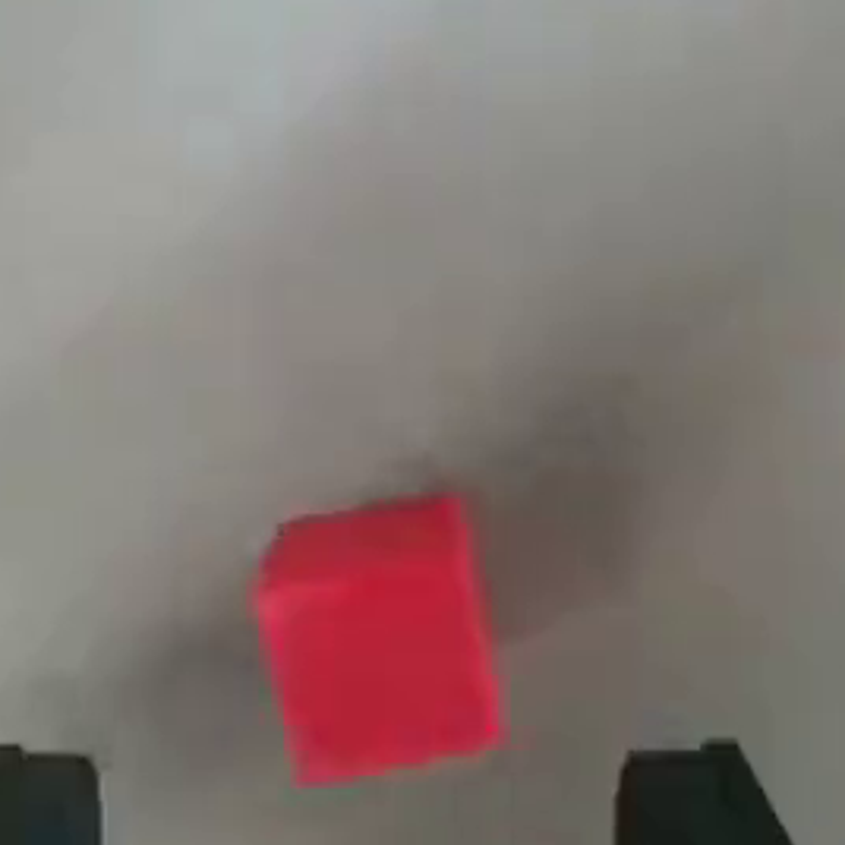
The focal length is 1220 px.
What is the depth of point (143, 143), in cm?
21.4
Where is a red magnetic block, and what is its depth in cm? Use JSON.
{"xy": [376, 638], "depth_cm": 19.4}
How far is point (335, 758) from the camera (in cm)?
19.8
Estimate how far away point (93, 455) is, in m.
0.226
